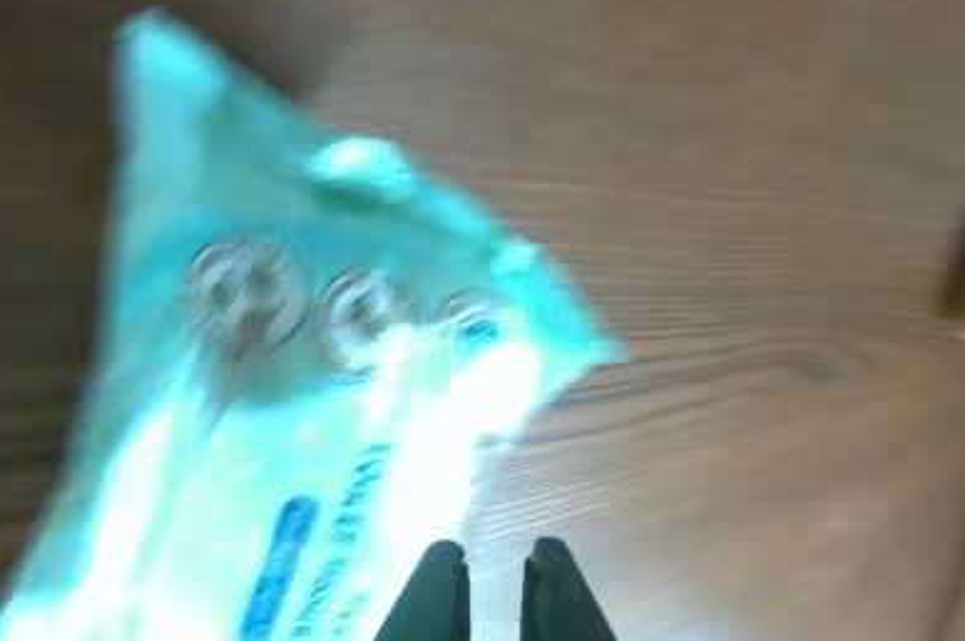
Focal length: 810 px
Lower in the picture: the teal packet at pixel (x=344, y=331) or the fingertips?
In the picture, the fingertips appear lower than the teal packet at pixel (x=344, y=331).

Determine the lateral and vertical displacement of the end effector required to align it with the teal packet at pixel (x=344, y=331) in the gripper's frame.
Go 18 millimetres left and 21 millimetres up.

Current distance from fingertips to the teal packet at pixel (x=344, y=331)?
37 millimetres, roughly.

